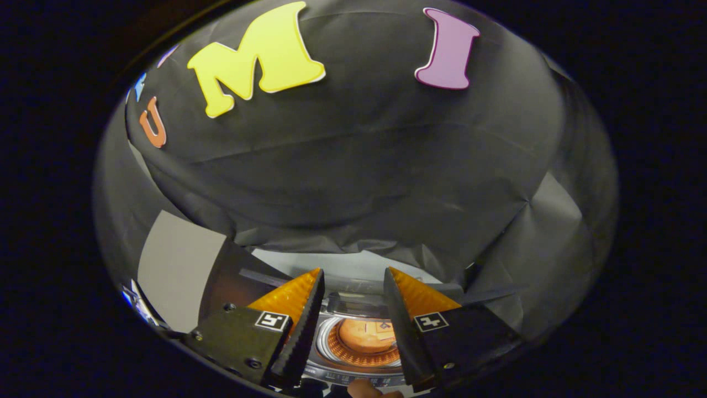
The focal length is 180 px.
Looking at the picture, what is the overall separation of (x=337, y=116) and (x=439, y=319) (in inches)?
16.69

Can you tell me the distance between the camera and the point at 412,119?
37.0 cm

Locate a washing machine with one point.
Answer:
[353,301]

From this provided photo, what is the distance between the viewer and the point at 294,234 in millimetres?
1083

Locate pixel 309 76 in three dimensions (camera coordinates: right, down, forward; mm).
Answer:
(-94, -273, 243)

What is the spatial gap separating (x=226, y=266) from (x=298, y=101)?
1.247 feet

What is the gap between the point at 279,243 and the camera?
1164 mm

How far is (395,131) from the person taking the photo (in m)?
0.404

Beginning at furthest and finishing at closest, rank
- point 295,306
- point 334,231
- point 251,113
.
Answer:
point 334,231 → point 251,113 → point 295,306

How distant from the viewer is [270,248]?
3.871 ft

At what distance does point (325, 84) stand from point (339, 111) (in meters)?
0.084

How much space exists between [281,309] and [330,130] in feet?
1.369

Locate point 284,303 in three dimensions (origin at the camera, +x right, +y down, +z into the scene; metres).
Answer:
(-0.045, 0.071, 0.084)

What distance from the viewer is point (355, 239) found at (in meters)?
1.101

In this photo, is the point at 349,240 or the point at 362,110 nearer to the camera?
the point at 362,110

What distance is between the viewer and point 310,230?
1018 mm

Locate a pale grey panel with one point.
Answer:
(177,265)

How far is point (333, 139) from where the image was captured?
422 mm

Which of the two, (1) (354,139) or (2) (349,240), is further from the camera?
(2) (349,240)
